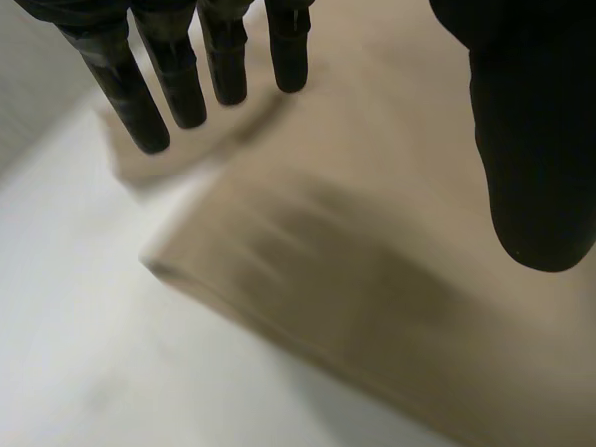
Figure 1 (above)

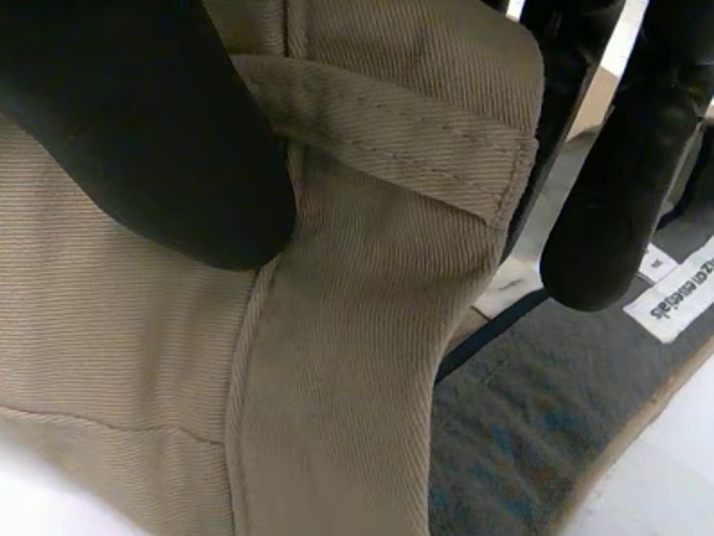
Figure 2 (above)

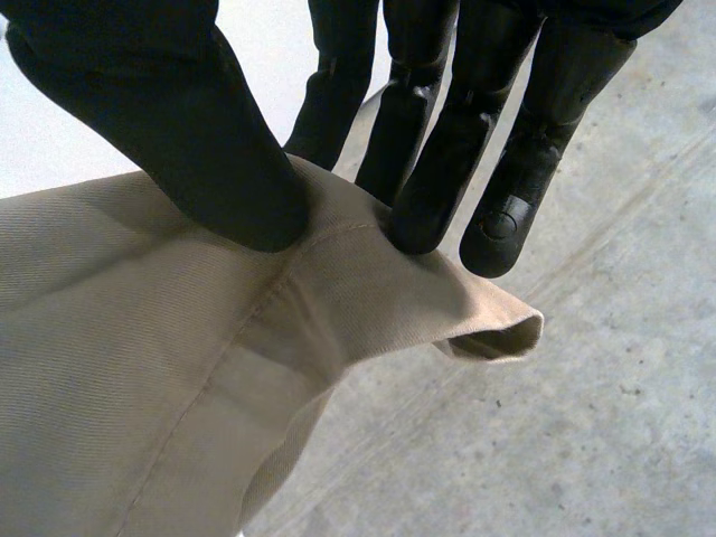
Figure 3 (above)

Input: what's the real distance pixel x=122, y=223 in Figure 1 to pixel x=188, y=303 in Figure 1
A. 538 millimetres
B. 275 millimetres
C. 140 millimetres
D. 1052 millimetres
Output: C
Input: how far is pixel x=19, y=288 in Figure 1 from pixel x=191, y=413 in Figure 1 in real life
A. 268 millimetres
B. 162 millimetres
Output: A
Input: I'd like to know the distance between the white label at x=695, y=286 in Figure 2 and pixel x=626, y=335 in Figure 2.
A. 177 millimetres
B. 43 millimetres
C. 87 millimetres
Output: B
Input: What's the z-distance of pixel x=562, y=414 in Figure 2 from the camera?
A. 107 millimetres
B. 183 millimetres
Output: B
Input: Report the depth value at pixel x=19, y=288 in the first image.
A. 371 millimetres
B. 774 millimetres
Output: A
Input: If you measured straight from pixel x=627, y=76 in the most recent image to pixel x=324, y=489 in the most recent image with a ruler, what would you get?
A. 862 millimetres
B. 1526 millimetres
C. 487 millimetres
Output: A
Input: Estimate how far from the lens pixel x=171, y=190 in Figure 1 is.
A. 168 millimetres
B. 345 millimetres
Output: B
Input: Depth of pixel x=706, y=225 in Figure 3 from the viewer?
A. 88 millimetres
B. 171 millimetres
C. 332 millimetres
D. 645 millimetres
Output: D
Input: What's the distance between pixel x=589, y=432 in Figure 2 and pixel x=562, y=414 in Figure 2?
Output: 8 millimetres
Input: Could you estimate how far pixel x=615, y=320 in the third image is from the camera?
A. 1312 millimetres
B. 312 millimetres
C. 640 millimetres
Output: C
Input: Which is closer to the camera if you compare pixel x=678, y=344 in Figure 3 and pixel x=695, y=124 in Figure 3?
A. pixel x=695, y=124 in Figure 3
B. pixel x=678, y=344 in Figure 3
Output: B
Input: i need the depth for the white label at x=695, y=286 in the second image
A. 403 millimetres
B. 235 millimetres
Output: B
